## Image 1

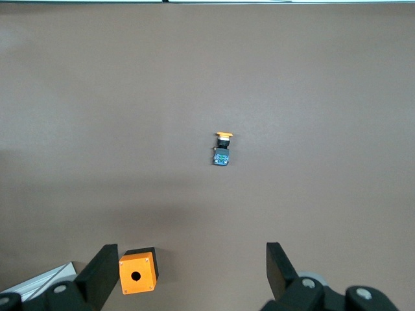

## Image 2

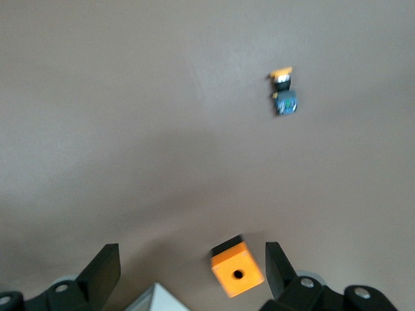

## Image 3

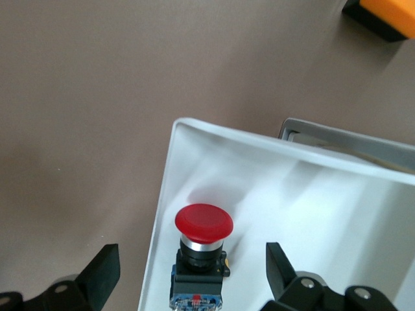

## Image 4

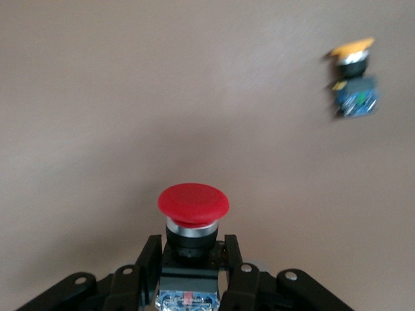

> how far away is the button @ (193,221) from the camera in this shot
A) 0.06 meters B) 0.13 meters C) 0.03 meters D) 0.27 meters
B
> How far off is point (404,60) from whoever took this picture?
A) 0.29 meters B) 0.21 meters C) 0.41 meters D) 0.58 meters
A
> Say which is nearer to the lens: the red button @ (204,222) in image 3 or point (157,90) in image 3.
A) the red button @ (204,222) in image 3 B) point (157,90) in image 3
A
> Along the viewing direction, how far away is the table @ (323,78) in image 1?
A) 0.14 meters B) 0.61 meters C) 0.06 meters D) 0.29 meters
B
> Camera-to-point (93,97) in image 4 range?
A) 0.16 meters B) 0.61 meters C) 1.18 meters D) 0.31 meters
D
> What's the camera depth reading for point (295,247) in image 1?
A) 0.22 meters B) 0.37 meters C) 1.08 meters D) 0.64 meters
D
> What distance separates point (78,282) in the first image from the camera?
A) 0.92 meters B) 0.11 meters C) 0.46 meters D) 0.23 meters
B
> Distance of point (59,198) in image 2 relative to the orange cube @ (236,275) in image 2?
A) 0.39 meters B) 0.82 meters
A
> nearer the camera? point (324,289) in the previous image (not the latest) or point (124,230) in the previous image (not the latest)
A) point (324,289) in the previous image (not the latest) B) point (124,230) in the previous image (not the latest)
A
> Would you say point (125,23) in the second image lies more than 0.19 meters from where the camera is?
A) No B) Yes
B
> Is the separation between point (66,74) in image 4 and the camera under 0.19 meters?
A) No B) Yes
A
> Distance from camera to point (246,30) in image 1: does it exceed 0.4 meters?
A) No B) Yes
B
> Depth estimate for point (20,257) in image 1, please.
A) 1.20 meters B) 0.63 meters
B
